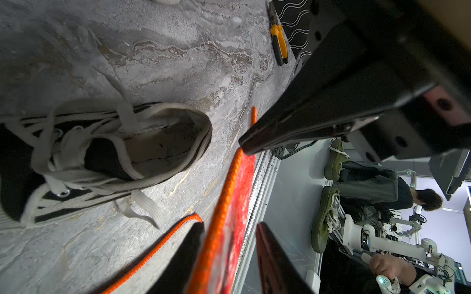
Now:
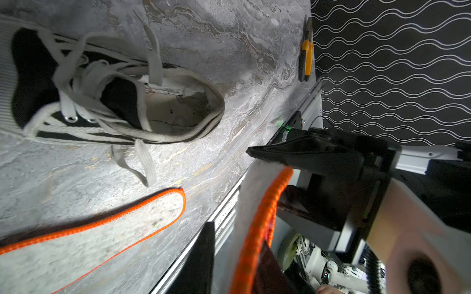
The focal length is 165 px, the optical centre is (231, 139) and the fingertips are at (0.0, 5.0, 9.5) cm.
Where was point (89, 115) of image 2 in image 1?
[78, 185]
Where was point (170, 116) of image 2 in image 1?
[162, 150]
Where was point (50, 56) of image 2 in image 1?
[23, 142]
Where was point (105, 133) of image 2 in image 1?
[100, 195]
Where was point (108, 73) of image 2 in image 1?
[83, 139]
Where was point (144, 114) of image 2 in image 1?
[129, 166]
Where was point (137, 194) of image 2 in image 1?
[153, 235]
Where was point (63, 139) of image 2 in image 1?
[62, 215]
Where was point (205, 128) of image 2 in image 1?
[198, 150]
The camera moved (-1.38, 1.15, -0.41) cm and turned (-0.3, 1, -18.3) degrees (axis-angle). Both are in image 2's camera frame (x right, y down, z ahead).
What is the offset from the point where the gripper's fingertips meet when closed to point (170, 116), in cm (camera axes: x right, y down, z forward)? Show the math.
Match in image 1: (162, 150)
Lens distortion: small
Without the rotation = (162, 150) rotated by (0.3, -1, 18.3) degrees = (159, 126)
Shift in x = 159 - 170 = -11 px
Pixels from centre = 159 - 231 = -72 px
Depth = (focal length * move right - pixels from centre * move ahead) / shift = (165 * (-1.38) - (-72) * (-0.41)) / (-11) = (-227.7 - 29.52) / (-11) = -257.22 / (-11) = 23.4 cm
Right of the camera: about -8.7 cm
Down from the camera: about -3.1 cm
From the fingertips = (right, down, depth) - fingertips = (-8.7, -3.1, 23.4) - (0.0, 5.0, 9.5) = (-8.7, -8.1, 13.9) cm
Would closing now pinch that exact spot? no
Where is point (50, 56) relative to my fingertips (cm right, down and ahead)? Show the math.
Match in image 1: (23, 142)
Lens distortion: small
Without the rotation = (23, 142) rotated by (0.3, -1, 18.3) degrees = (25, 74)
Shift in x = 25 - 50 = -25 px
Pixels from centre = 25 - 231 = -206 px
Depth = (focal length * move right - pixels from centre * move ahead) / shift = (165 * (-1.38) - (-206) * (-0.41)) / (-25) = (-227.7 - 84.46) / (-25) = -312.16 / (-25) = 12.5 cm
Right of the camera: about -13.8 cm
Down from the camera: about -5.9 cm
From the fingertips = (right, down, depth) - fingertips = (-13.8, -5.9, 12.5) - (0.0, 5.0, 9.5) = (-13.8, -10.9, 3.0) cm
Would closing now pinch that exact spot? no
